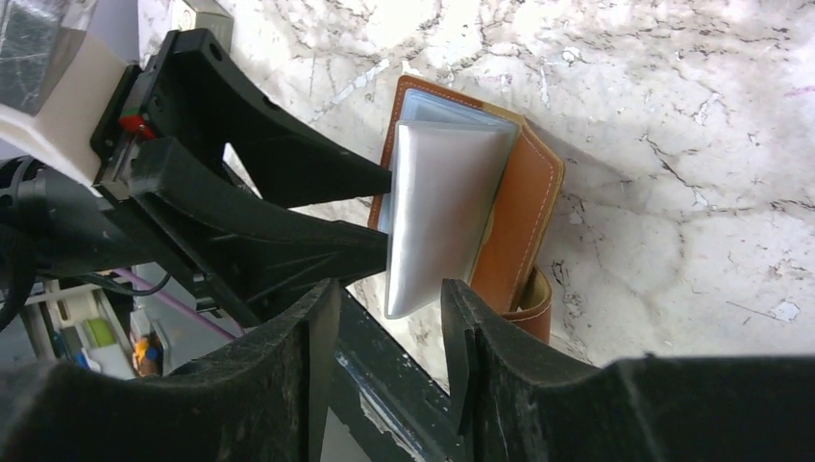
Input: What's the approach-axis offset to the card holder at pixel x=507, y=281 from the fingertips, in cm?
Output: 1.9cm
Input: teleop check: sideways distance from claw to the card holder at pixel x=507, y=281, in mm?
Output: right: 50mm
